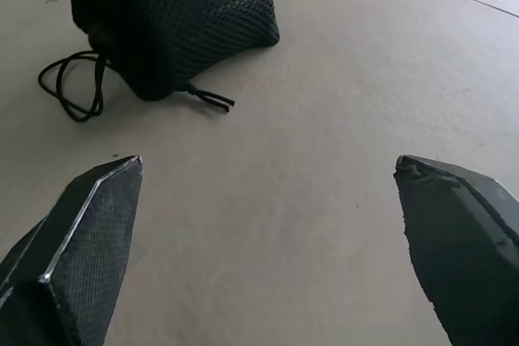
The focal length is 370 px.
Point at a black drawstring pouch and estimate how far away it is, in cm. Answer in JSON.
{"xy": [162, 14], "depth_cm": 17.2}
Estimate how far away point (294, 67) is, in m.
0.220
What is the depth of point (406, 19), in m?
0.257
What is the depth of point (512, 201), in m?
0.068
